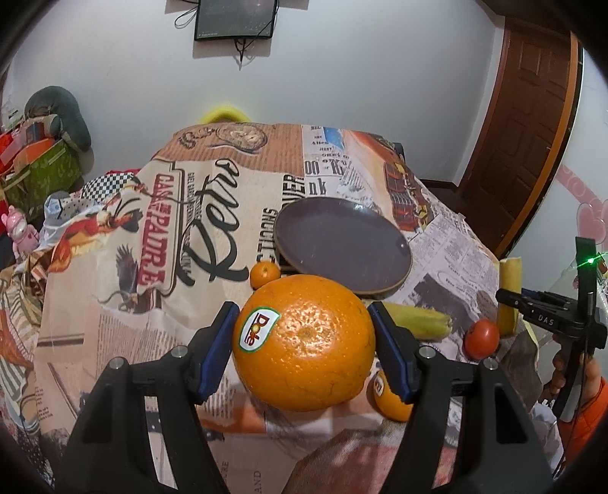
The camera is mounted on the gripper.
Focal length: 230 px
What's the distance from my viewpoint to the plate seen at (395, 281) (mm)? ~267 mm
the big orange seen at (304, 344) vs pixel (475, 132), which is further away pixel (475, 132)
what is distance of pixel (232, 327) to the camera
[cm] ~10.0 cm
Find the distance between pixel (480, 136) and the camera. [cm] ~150.9 cm
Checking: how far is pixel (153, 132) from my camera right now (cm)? ~102.0 cm
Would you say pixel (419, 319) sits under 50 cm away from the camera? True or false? true
